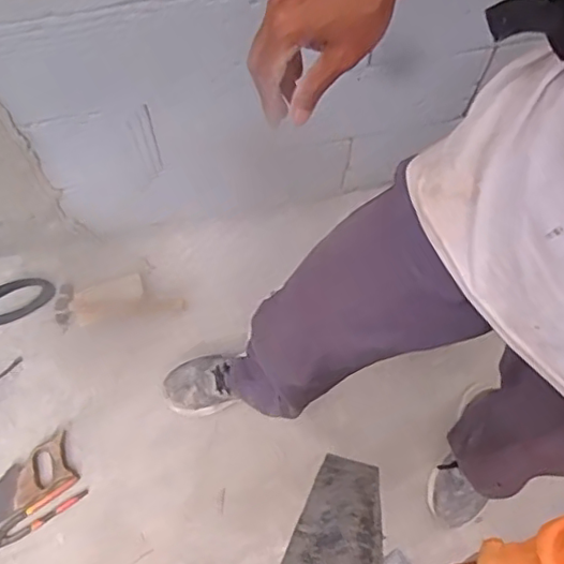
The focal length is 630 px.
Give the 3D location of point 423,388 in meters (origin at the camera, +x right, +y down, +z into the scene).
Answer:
(0.296, 0.225, 1.310)

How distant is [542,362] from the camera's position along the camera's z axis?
1.782 feet

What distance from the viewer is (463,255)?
0.572 metres

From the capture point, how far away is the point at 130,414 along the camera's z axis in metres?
1.284

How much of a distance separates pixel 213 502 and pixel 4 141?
770 millimetres

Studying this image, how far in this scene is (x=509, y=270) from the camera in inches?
20.35

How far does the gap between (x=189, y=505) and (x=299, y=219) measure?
26.28 inches

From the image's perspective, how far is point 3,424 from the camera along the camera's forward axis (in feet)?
4.078

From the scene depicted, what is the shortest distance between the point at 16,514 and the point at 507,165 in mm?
1107

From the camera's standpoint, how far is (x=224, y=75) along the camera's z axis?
1.005 meters

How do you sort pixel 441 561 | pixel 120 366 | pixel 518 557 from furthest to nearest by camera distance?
pixel 120 366
pixel 441 561
pixel 518 557

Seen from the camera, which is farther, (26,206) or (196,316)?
(196,316)

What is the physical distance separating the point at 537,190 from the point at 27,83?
0.766m

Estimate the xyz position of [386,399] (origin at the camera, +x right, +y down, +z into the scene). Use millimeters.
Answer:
(220, 248, 1312)

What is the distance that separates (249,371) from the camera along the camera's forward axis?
1158 mm

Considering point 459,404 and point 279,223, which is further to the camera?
point 279,223

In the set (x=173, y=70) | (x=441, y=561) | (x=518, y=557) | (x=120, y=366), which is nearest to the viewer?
(x=518, y=557)

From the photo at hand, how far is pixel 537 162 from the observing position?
1.532 ft

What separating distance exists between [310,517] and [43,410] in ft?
2.418

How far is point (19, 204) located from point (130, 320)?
1.069 ft

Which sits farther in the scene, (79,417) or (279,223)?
(279,223)

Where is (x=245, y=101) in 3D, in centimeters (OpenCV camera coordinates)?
(-6.3, -30.3, 106.9)

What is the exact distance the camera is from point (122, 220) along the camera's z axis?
130.7 cm
